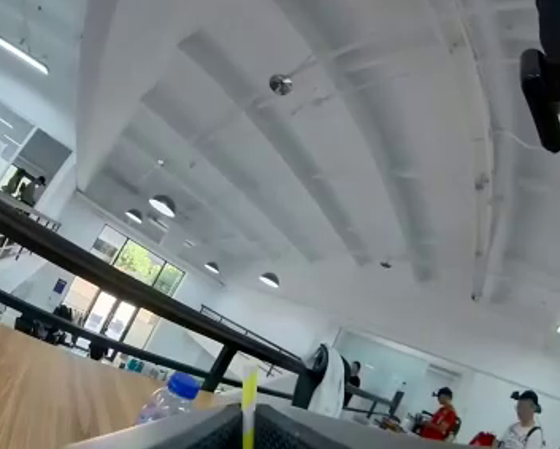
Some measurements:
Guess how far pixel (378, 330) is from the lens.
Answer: 4.85 m, roughly.
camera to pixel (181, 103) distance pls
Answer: That's 3.92 m.
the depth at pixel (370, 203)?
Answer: Roughly 4.22 m.
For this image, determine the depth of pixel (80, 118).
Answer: Depth: 2.29 m.
